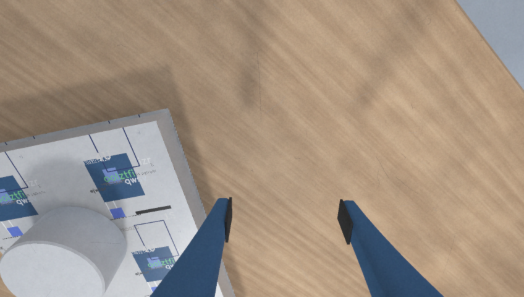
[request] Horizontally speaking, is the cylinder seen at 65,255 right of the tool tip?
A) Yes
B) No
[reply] B)
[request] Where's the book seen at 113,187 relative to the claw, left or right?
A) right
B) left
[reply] B)
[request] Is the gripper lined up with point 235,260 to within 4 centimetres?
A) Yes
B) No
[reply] B)
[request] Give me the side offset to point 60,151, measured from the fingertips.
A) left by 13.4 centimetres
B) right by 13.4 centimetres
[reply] A)
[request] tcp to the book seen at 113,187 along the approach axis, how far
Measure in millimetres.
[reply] 19 millimetres.
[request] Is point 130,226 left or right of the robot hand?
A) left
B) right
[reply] A)
